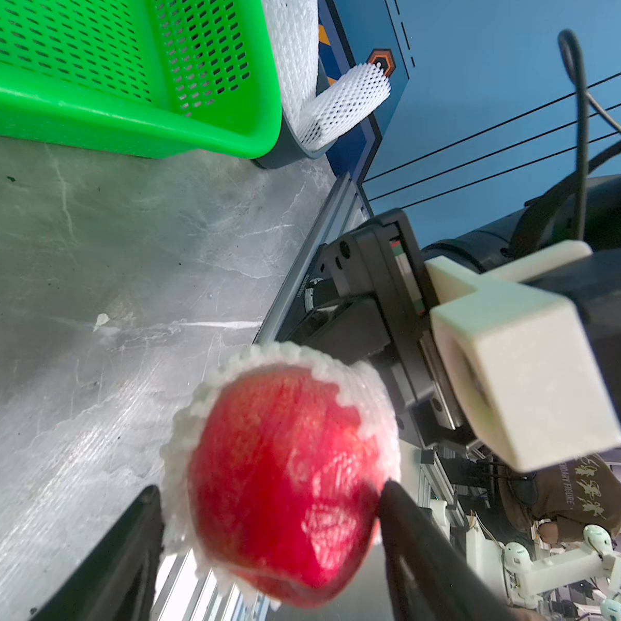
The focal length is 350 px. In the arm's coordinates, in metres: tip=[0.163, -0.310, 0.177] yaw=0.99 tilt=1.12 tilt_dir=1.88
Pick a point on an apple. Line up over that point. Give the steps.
Apple: pixel (282, 485)
Going straight down, the gripper lands at: (273, 501)
Gap right in the image ≈ -0.004 m
Gap up in the image ≈ 0.004 m
Image right, in the arm's axes = (cos(yaw), sin(yaw)) = (cos(0.99), sin(0.99)) = (0.549, 0.836)
Image up, in the arm's axes = (-sin(yaw), cos(yaw)) = (-0.836, 0.549)
Move = gap right * image right + gap up * image up = -0.004 * (0.549, 0.836) + 0.004 * (-0.836, 0.549) = (-0.006, -0.001) m
Goal = tip + move = (0.163, -0.310) + (-0.006, -0.001) = (0.157, -0.311) m
Distance to move = sqrt((-0.006)^2 + (-0.001)^2) = 0.006 m
Lined up before moving (within 0.02 m)? 0.006 < 0.02, so yes
